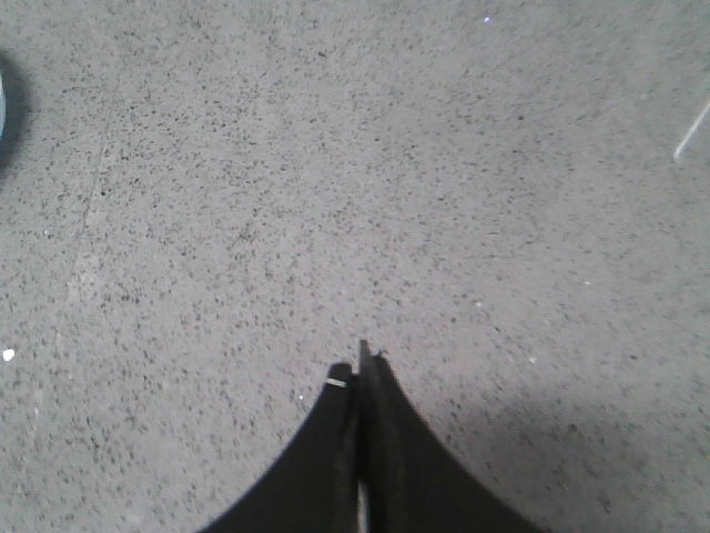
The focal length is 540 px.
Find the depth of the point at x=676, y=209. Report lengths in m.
0.283 meters
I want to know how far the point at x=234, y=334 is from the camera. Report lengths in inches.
10.1 inches
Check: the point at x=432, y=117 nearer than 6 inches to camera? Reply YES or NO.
NO
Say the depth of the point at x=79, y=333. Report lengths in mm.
258 millimeters
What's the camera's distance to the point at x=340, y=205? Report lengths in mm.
289 millimeters
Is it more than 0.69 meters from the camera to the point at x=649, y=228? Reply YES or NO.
NO
